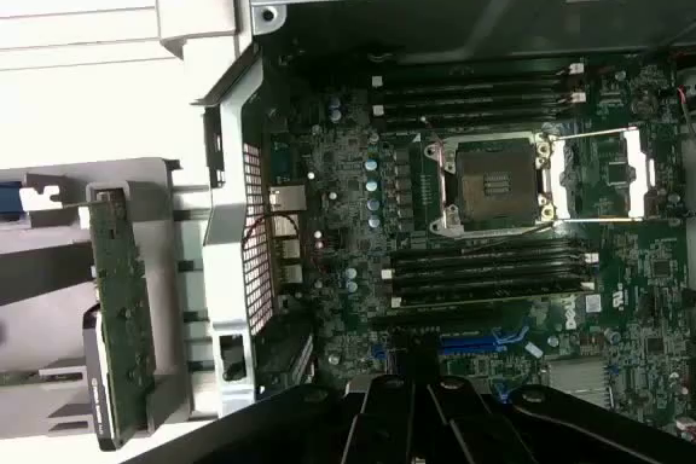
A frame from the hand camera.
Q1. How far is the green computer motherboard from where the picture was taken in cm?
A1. Around 35.4 centimeters.

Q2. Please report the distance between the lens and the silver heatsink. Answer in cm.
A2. Around 35.6 centimeters.

